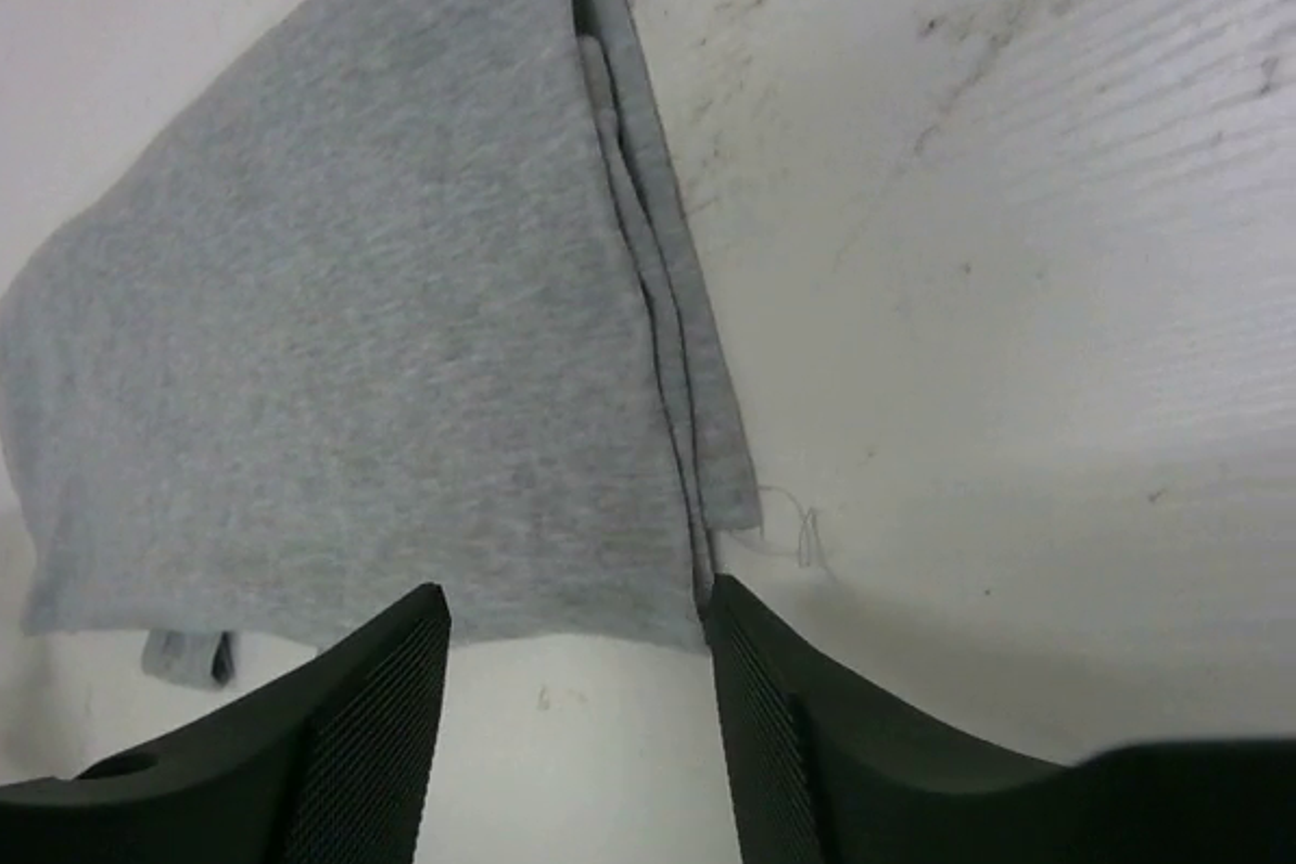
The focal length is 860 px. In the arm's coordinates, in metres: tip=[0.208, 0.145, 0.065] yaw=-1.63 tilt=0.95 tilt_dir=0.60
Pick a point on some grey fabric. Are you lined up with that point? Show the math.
Grey fabric: pixel (376, 337)
Going straight down, the gripper lands at: (731, 544)
Error right in the picture ≈ -0.119 m
Error up in the picture ≈ 0.046 m
Picture right, in the arm's axes = (cos(yaw), sin(yaw)) = (cos(-1.63), sin(-1.63)) = (-0.059, -0.998)
Picture up, in the arm's axes = (-sin(yaw), cos(yaw)) = (0.998, -0.059)
Move = error right · picture right + error up · picture up = -0.119 · (-0.059, -0.998) + 0.046 · (0.998, -0.059) = (0.053, 0.116) m
Target = tip + move = (0.208, 0.145) + (0.053, 0.116) = (0.261, 0.261) m
Distance to move = √(0.053² + 0.116²) = 0.128 m
Lined up (within 0.02 m)? 0.128 ≥ 0.02, so no
